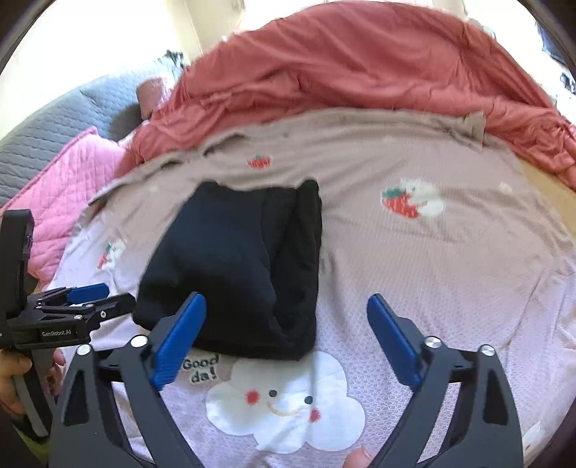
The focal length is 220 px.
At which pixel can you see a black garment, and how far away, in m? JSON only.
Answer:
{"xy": [237, 273], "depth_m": 0.187}

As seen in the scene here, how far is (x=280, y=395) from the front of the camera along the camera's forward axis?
15.7 cm

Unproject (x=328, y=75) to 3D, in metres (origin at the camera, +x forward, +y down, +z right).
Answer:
(0.457, -0.419, 0.111)

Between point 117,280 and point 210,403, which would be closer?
point 210,403

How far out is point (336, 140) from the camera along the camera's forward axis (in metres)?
0.437

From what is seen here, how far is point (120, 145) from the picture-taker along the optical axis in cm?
71.0

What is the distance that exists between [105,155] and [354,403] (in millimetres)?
1036

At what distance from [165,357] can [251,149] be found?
505 mm

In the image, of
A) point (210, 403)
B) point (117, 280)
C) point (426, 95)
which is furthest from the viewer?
point (426, 95)

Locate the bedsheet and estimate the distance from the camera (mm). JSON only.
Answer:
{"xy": [449, 288], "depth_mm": 179}

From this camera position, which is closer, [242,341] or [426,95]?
[242,341]

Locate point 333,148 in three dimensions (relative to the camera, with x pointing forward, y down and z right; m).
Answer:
(0.416, -0.179, 0.096)

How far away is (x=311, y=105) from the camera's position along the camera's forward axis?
0.551 metres

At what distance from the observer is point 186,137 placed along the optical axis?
564 mm

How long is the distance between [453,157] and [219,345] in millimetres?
495

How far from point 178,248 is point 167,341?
0.171 m

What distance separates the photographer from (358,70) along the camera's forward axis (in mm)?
455

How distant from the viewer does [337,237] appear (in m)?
0.267

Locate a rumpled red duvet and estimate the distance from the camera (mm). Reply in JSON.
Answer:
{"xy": [360, 72], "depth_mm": 455}

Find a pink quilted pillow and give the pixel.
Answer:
[72, 187]

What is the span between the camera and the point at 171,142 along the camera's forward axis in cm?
57.4
